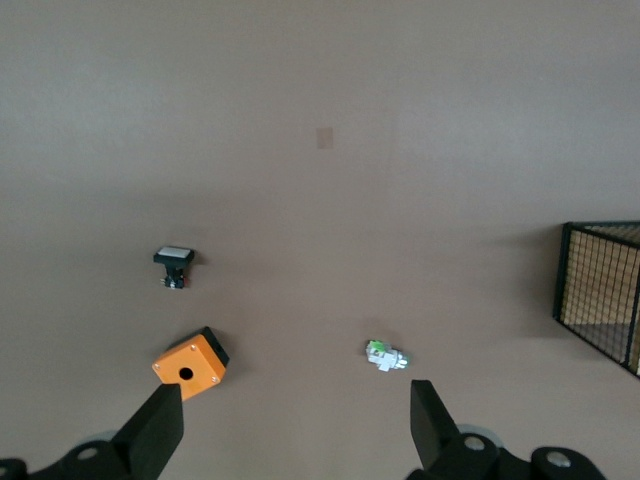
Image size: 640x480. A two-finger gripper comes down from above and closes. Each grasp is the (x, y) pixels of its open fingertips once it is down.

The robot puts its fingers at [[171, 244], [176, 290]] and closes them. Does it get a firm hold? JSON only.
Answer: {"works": true}

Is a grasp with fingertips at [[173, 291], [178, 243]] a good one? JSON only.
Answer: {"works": true}

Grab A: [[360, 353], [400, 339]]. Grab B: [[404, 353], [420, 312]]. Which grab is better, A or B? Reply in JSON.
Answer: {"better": "A", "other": "finger_hits_object"}

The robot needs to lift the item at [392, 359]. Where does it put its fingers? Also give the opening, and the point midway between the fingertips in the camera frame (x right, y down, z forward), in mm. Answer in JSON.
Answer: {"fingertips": [[378, 372], [391, 332]], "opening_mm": 74, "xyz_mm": [99, 174, 620]}

